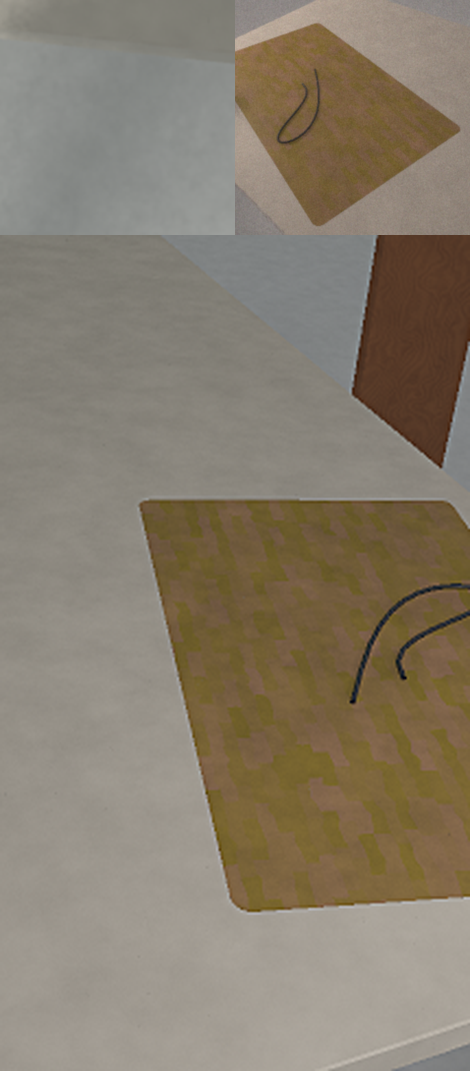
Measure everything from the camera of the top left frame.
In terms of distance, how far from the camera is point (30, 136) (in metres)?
1.20

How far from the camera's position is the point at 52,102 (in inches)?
48.12

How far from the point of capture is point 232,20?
31.9 centimetres

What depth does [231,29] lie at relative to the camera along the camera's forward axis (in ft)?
1.04

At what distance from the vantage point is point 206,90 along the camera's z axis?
51.35 inches

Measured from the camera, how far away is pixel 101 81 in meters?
1.25
